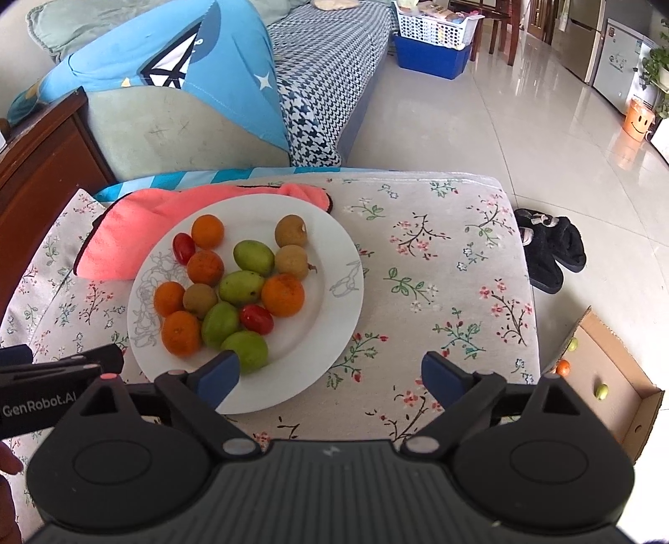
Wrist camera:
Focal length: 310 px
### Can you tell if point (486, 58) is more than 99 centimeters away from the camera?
Yes.

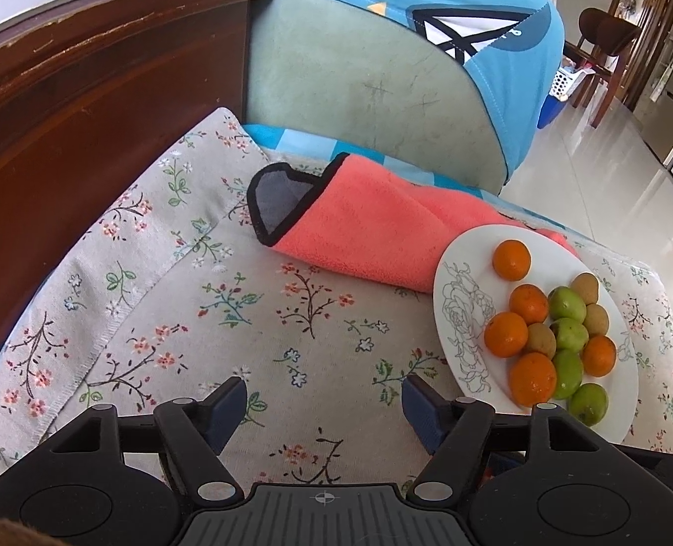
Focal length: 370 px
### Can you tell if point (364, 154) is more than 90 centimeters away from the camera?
No.

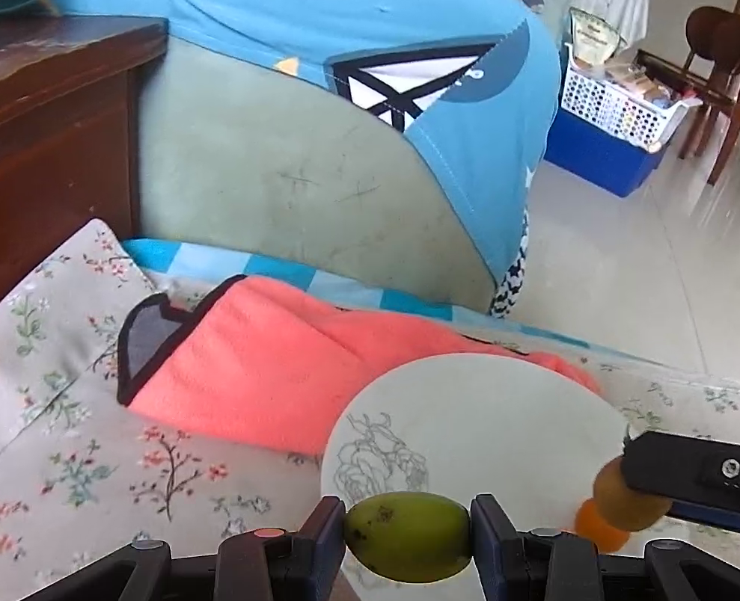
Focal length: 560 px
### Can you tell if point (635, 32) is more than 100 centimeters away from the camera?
Yes.

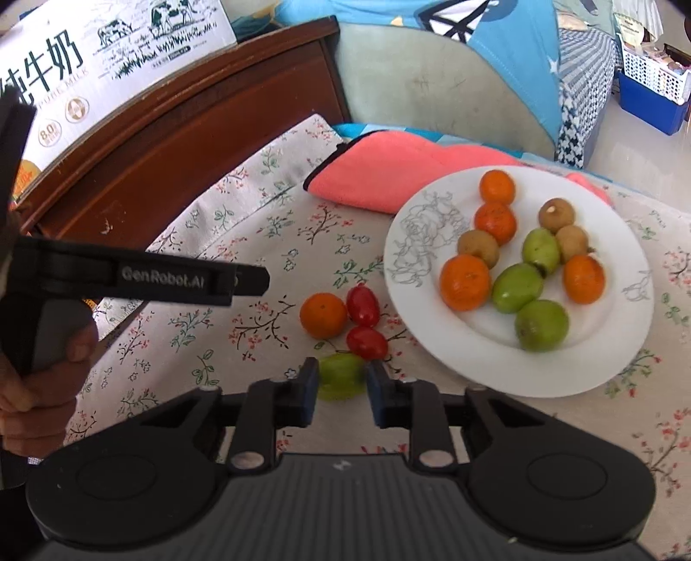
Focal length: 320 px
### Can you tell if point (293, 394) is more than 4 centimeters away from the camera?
Yes.

